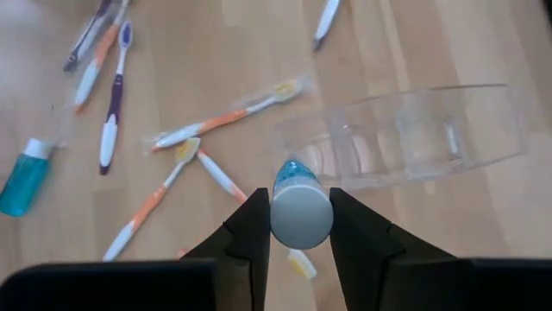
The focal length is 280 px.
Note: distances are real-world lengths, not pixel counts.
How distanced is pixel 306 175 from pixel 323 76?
0.223 meters

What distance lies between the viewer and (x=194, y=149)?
30.8 centimetres

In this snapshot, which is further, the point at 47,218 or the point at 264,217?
the point at 47,218

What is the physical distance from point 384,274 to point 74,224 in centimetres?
36.9

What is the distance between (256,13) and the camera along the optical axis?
0.325m

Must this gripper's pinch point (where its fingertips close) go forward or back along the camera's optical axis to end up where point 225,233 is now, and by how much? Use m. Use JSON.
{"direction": "back", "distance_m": 0.041}

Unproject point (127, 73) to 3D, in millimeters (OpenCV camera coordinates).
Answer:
(-179, -96, 337)

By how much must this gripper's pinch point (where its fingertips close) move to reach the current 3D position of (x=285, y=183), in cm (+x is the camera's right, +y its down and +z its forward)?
(-0.7, -0.8, -1.3)

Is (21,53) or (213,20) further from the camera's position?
(21,53)

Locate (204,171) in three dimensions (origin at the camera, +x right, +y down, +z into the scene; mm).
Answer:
(-77, 20, 308)

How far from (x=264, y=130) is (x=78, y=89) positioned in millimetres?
238

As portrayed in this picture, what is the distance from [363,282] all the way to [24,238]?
0.413m

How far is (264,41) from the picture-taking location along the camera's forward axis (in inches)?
12.56

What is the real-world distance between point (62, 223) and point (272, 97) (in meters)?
0.284

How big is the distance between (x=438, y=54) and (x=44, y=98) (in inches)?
18.36

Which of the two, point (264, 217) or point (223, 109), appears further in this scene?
point (223, 109)

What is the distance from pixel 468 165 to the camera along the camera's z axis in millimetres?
274

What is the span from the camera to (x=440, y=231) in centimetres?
27.1

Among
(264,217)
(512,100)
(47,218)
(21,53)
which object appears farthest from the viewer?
(21,53)

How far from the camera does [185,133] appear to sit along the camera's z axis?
31.0 centimetres

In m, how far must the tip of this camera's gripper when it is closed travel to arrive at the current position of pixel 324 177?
0.186

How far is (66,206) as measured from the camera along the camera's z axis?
325mm

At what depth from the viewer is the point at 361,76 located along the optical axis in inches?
11.78

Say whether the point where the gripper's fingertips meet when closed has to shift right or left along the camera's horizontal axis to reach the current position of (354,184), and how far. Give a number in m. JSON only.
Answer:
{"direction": "right", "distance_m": 0.071}

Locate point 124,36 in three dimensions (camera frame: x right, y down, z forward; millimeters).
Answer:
(-186, -144, 344)

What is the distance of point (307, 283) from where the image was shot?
11.04 inches

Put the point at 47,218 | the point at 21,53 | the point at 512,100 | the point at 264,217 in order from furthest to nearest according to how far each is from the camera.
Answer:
1. the point at 21,53
2. the point at 47,218
3. the point at 512,100
4. the point at 264,217
